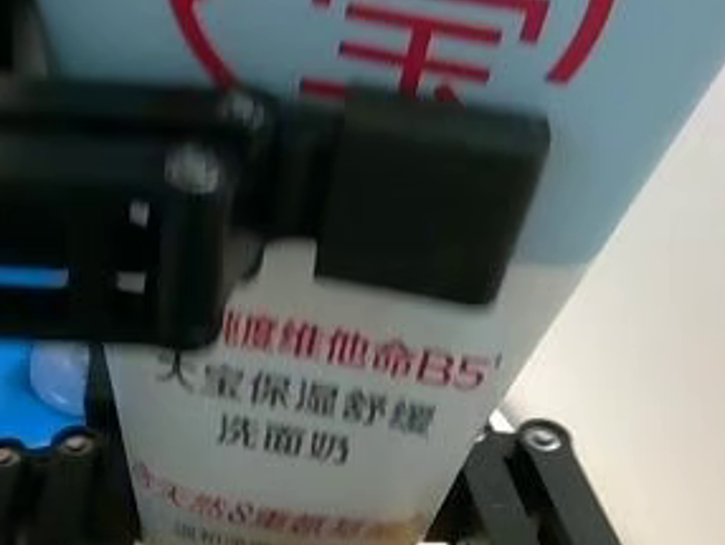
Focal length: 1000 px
[request] Could you estimate how far point <635, 346> is from the camera in cm?
[reply] 57.9
[request] What's the straight distance from point <447, 67> over to point <467, 21> in cm?
[reply] 0.5
[request] What depth would a depth sensor at the camera report for point <500, 77> in cm?
[reply] 9.1
[request] At what distance from the camera does point <41, 323> appear in cm?
[reply] 8.0
[request] Checking: how far is point <305, 51> from point <635, 346> in cm?
[reply] 51.7
[request] Distance of point <655, 49> from the lens in cm?
[reply] 9.0
